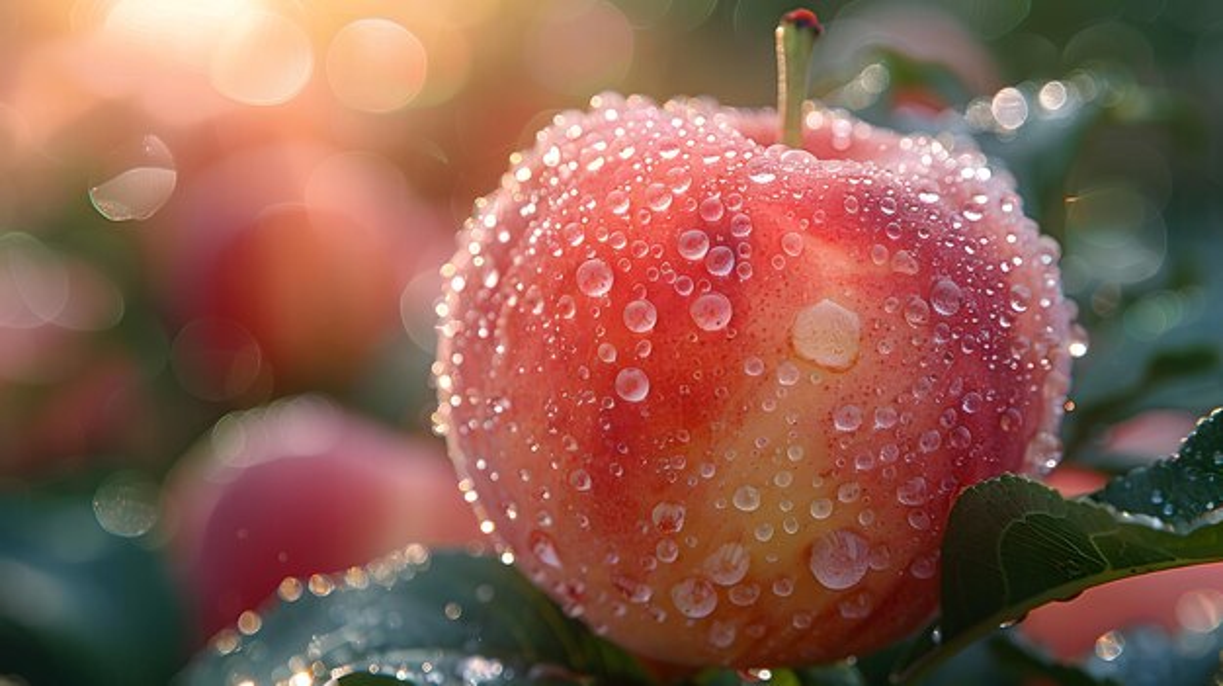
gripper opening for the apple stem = 4 mm
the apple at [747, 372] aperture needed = 77 mm
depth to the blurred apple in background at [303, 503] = 406 mm
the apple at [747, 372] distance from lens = 268 mm
